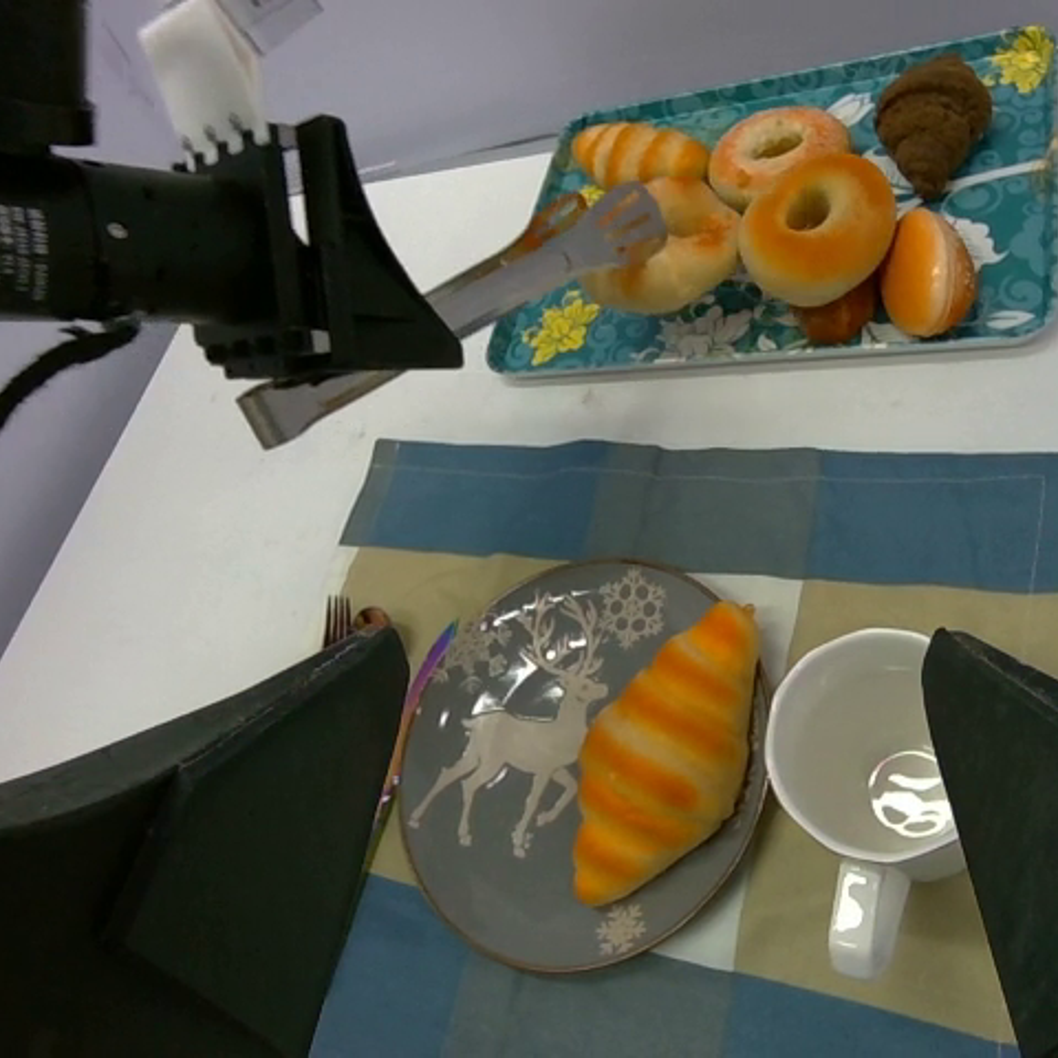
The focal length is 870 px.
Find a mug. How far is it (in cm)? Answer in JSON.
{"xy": [849, 754], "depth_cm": 34.7}
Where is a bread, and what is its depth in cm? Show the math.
Location: (662, 759)
Opposite edges: (583, 746), (745, 762)
Apparent span = sqrt((745 - 583)^2 + (762 - 746)^2) = 163 px
Actual span ≈ 7.5 cm
Distance from the camera = focal length * actual span / apparent span = 870 * 7.5 / 163 = 40.0 cm
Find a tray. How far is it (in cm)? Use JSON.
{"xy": [1001, 203], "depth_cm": 52.5}
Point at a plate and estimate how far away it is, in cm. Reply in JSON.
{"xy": [492, 816], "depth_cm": 45.5}
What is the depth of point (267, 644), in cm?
58.7
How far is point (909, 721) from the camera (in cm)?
35.3
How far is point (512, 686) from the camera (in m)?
0.487
